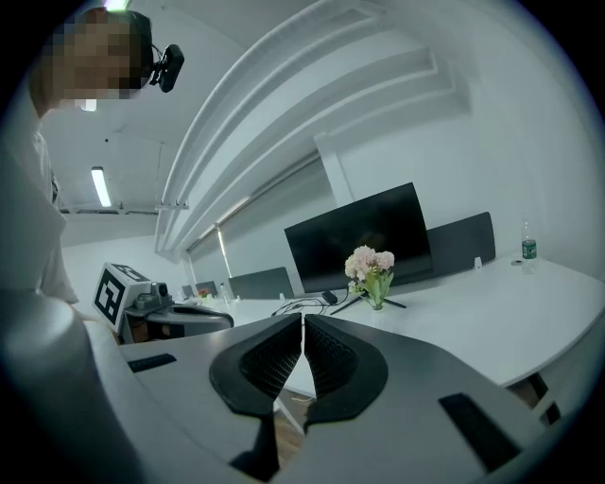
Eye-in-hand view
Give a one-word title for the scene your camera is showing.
Office
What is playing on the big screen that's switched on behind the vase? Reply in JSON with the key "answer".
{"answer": "Nothing is playing; the big screen is dark and looks switched off."}
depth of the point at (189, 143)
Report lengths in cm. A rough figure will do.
about 76 cm
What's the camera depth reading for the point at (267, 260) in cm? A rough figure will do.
about 138 cm
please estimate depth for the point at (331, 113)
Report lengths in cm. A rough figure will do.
about 73 cm
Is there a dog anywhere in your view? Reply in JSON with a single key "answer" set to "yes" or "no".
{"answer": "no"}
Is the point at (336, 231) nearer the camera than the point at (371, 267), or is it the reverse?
the point at (371, 267)
